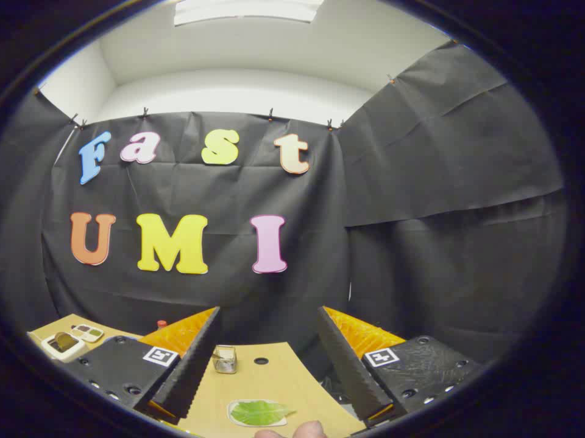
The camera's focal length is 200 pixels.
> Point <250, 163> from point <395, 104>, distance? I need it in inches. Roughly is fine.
31 in
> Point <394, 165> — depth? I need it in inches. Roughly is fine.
27 in
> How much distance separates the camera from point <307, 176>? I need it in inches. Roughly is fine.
40 in
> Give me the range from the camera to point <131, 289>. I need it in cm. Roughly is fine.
65 cm
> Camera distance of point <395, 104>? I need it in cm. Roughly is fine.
60 cm
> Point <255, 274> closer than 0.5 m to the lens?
No
